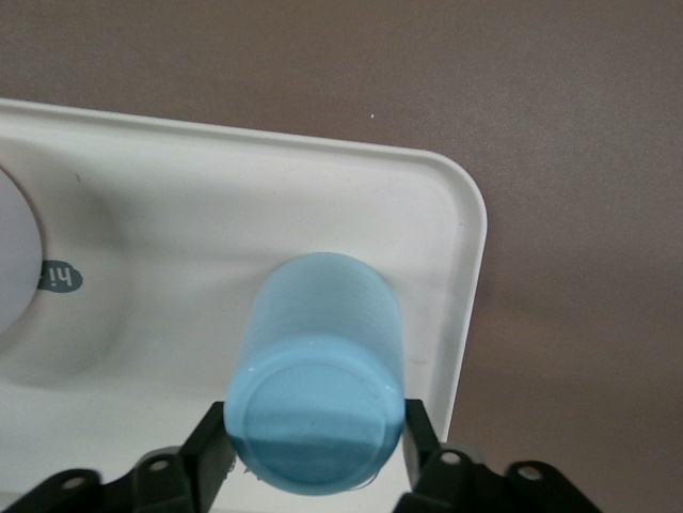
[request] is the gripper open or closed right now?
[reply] it's open, with its two black fingers spread apart.
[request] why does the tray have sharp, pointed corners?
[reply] it doesn't, the corner you can see is rounded.
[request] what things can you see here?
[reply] a light blue cup, a white tray, a round white object, black gripper fingers and a brown surface
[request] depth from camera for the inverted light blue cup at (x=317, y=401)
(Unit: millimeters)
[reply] 127
